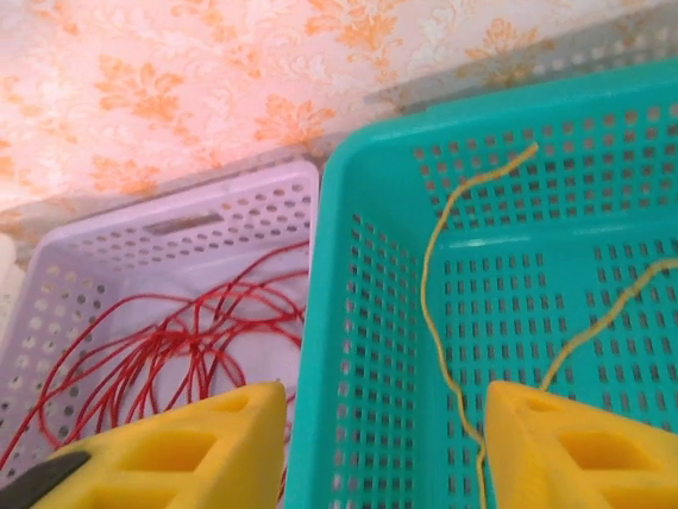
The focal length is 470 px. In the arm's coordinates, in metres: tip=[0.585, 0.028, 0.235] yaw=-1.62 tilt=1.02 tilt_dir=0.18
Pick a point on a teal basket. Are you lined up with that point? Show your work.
Teal basket: pixel (644, 174)
Going straight down, the gripper lands at: (513, 464)
Offset right in the image: about 0.101 m
Offset up in the image: about 0.151 m
Image right, in the arm's axes = (cos(yaw), sin(yaw)) = (cos(-1.62), sin(-1.62)) = (-0.049, -0.999)
Image up, in the arm's axes = (-sin(yaw), cos(yaw)) = (0.999, -0.049)
Move = offset right * image right + offset up * image up = 0.101 * (-0.049, -0.999) + 0.151 * (0.999, -0.049) = (0.146, -0.108) m
New position = tip + move = (0.585, 0.028) + (0.146, -0.108) = (0.731, -0.080) m
Length of the move = sqrt(0.146^2 + (-0.108)^2) = 0.182 m
Lined up (within 0.02 m)? 0.182 >= 0.02, so no
